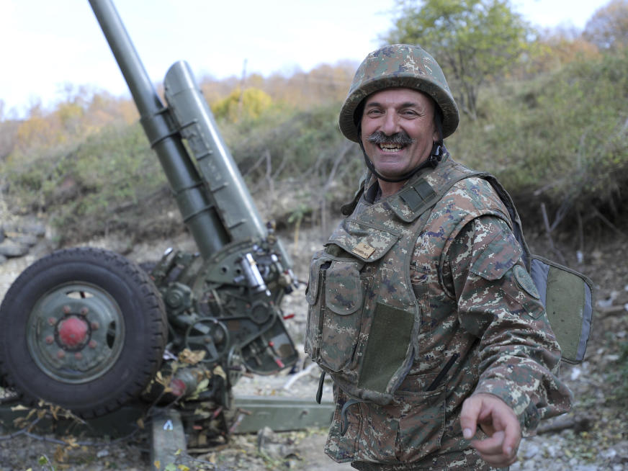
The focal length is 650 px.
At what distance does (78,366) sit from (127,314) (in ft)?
1.45

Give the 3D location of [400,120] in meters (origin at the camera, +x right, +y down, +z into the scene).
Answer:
(0.27, -0.36, 2.00)

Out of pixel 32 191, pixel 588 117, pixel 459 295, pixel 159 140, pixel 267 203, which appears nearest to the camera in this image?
pixel 459 295

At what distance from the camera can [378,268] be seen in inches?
74.7

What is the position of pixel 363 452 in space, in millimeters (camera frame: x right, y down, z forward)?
(150, 660, 1963)

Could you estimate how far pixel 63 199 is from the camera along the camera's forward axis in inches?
498

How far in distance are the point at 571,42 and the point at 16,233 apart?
14550 millimetres

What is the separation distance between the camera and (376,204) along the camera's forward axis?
2032mm

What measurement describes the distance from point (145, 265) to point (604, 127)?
5383 mm

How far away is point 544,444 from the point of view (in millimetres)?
4632

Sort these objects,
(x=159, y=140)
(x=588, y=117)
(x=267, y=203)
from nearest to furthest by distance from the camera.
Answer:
(x=159, y=140)
(x=588, y=117)
(x=267, y=203)

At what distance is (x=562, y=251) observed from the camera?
769cm

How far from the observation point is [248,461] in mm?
4545

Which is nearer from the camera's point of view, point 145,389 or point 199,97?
point 145,389

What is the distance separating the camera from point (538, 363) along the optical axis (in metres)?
1.57

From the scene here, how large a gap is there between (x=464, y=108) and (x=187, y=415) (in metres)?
8.13

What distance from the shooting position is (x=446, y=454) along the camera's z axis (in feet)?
6.09

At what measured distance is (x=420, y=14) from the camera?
35.3 ft

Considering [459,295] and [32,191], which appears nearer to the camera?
[459,295]

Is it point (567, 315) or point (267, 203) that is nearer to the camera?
point (567, 315)

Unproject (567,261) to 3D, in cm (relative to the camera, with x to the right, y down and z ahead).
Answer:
(295, 30, 755)

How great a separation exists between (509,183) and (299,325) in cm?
331

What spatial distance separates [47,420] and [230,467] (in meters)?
1.24
